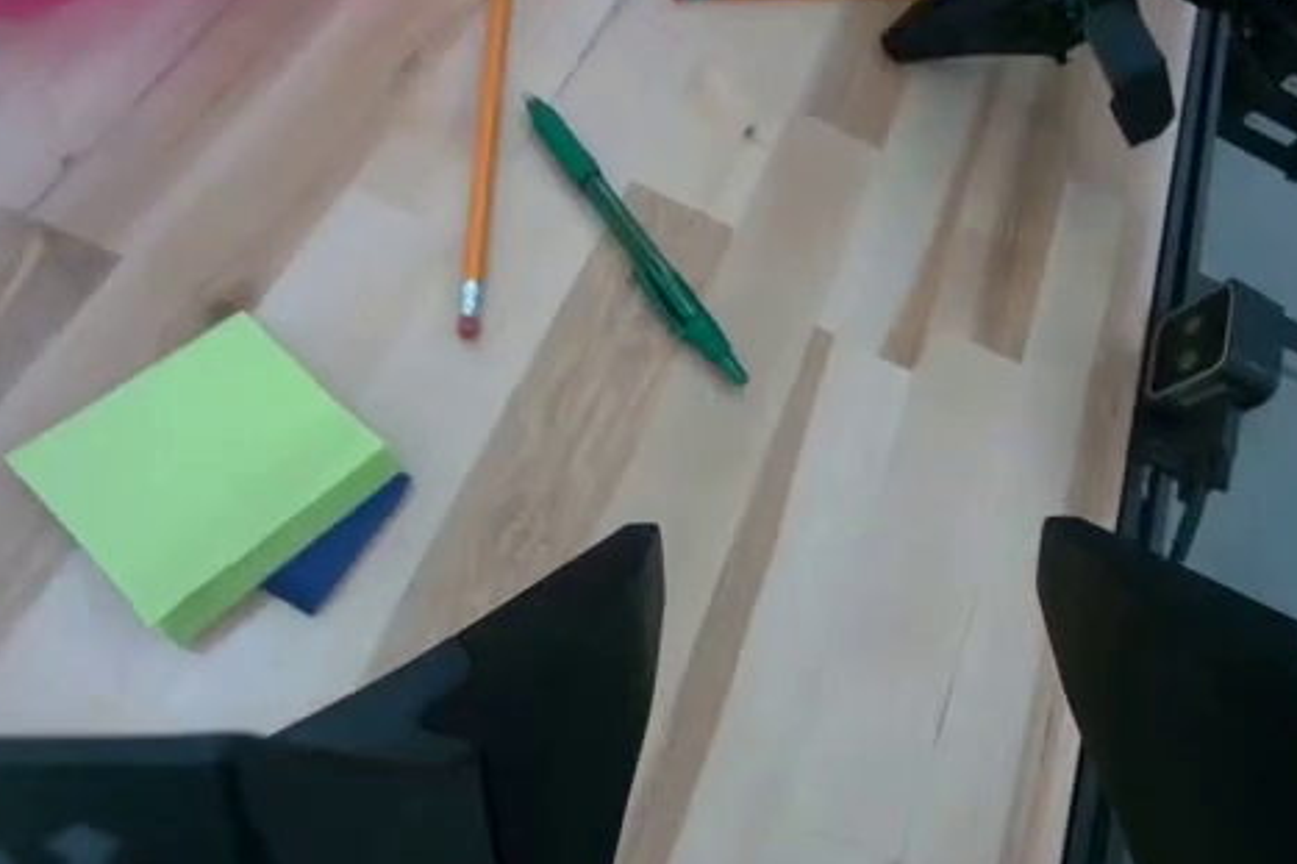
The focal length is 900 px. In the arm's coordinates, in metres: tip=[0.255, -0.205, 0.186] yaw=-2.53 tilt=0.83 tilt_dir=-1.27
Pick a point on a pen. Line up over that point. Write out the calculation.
Pen: pixel (665, 287)
Going straight down, the gripper lands at: (599, 715)
Offset right in the image: about 0.012 m
Offset up in the image: about 0.153 m
Image right, in the arm's axes = (cos(yaw), sin(yaw)) = (cos(-2.53), sin(-2.53)) = (-0.819, -0.574)
Image up, in the arm's axes = (-sin(yaw), cos(yaw)) = (0.574, -0.819)
Move = offset right * image right + offset up * image up = 0.012 * (-0.819, -0.574) + 0.153 * (0.574, -0.819) = (0.078, -0.132) m
New position = tip + move = (0.255, -0.205) + (0.078, -0.132) = (0.333, -0.337) m
Distance to move = sqrt(0.078^2 + (-0.132)^2) = 0.153 m
Lined up before the move (within 0.02 m)? 0.153 >= 0.02, so no
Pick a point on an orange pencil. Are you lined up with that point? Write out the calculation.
Orange pencil: pixel (473, 268)
Going straight down, the gripper lands at: (599, 715)
Offset right in the image: about -0.057 m
Offset up in the image: about 0.151 m
Image right, in the arm's axes = (cos(yaw), sin(yaw)) = (cos(-2.53), sin(-2.53)) = (-0.819, -0.574)
Image up, in the arm's axes = (-sin(yaw), cos(yaw)) = (0.574, -0.819)
Move = offset right * image right + offset up * image up = -0.057 * (-0.819, -0.574) + 0.151 * (0.574, -0.819) = (0.133, -0.091) m
New position = tip + move = (0.255, -0.205) + (0.133, -0.091) = (0.388, -0.296) m
Distance to move = sqrt(0.133^2 + (-0.091)^2) = 0.161 m
Lined up (within 0.02 m)? 0.161 >= 0.02, so no
